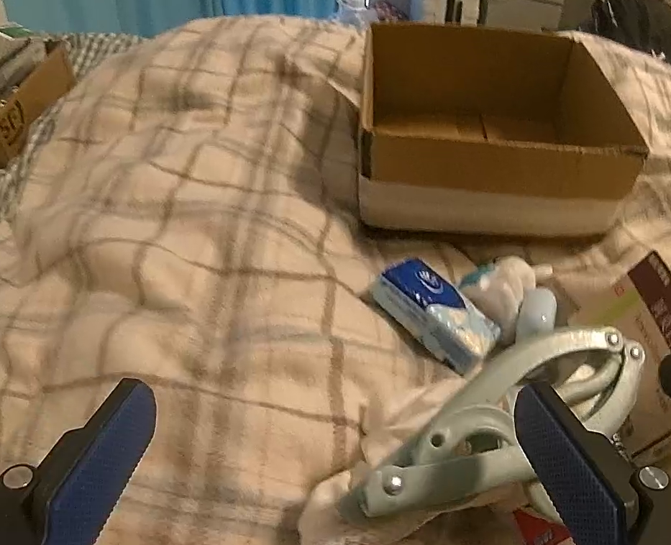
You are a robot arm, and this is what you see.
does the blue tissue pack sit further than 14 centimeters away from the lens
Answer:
yes
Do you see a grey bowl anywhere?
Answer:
no
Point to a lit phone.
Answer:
not in frame
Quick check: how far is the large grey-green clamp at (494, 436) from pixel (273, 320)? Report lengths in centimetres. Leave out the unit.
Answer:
11.6
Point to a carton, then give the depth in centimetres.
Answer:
(667, 328), 16.1 centimeters
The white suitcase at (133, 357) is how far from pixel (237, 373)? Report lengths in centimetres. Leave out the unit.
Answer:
not found
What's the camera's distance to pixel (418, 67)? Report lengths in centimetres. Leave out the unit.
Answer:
37.9
